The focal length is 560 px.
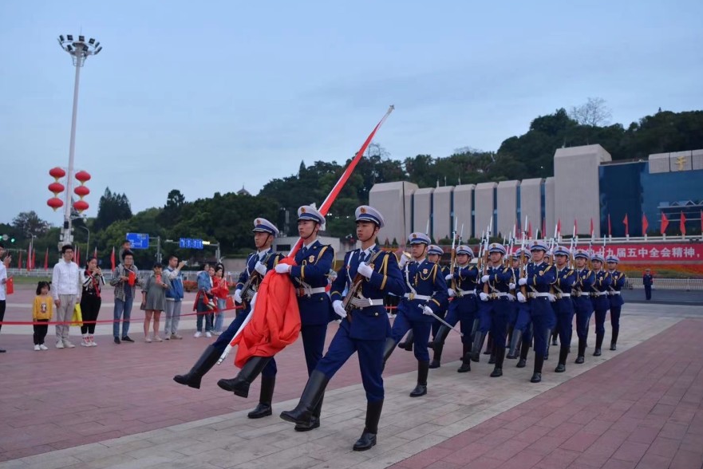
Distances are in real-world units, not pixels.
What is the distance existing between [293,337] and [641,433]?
3449mm

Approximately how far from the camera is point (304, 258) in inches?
205

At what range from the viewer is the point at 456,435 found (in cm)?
513

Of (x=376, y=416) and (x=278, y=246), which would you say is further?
(x=278, y=246)

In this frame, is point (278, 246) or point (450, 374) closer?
point (450, 374)

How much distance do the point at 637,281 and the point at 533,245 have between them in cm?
3460

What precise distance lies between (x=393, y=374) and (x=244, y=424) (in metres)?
3.53

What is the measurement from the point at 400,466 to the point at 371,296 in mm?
1412

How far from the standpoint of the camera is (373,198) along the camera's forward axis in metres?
63.4

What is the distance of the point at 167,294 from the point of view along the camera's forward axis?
12.5 m

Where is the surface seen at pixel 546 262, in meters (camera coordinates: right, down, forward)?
(3.05, 0.44, 8.82)

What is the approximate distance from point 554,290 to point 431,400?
3346 millimetres

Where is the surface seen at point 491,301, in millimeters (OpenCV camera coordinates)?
(2212, 1052, 8877)

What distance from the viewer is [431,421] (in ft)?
18.3

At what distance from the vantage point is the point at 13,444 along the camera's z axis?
4.49 meters

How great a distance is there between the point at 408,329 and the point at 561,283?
304 centimetres

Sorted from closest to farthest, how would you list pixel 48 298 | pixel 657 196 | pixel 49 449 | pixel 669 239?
pixel 49 449 → pixel 48 298 → pixel 669 239 → pixel 657 196

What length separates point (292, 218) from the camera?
7066 centimetres

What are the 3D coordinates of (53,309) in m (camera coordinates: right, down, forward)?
(-6.16, 1.56, 11.36)

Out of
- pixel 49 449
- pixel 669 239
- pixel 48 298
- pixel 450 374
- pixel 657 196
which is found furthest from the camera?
pixel 657 196

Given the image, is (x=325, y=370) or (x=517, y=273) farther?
(x=517, y=273)

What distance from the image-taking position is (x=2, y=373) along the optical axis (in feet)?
24.3

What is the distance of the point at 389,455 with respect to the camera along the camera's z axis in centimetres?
448
